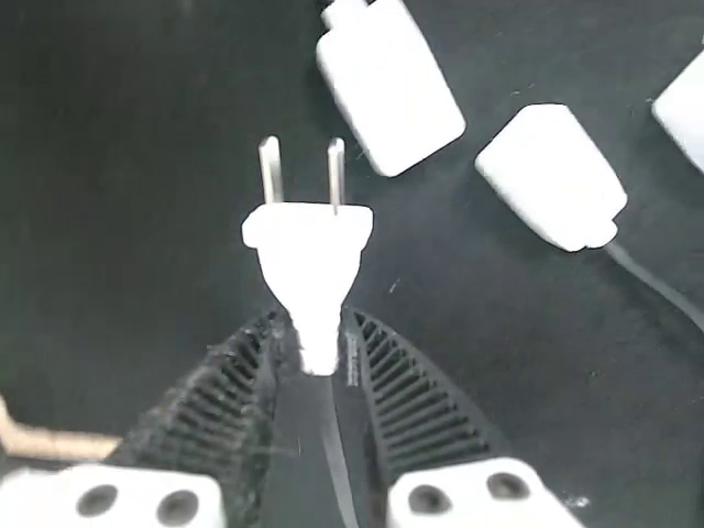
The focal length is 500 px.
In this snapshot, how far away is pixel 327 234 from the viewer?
0.105 meters

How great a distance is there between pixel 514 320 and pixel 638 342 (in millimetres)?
59

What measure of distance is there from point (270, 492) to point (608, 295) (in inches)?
6.46

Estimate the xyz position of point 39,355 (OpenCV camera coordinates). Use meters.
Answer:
(-0.113, 0.036, 0.185)

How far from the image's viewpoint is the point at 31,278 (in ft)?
0.584

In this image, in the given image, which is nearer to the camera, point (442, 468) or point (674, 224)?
point (442, 468)

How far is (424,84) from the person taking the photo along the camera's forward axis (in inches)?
6.25

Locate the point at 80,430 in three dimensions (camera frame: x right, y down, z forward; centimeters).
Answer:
(-10.3, 6.7, 19.4)

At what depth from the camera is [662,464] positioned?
0.779ft

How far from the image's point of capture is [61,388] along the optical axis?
0.622 feet

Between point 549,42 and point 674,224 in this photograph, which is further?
point 674,224

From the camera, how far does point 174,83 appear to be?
0.550ft

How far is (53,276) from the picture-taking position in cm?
17.9

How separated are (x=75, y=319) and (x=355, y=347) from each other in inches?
4.87

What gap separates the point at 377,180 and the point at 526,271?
2.82 inches

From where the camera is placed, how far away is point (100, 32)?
6.34 inches

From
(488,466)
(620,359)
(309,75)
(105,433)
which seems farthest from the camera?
(620,359)

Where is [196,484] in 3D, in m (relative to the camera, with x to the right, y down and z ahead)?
(-0.022, 0.033, 0.073)

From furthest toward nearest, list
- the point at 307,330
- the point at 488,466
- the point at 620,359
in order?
the point at 620,359 > the point at 307,330 > the point at 488,466

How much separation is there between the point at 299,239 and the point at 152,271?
10.0cm

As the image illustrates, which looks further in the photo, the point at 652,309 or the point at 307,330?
the point at 652,309

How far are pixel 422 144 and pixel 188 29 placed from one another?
0.085 meters

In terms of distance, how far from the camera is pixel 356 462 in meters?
0.212
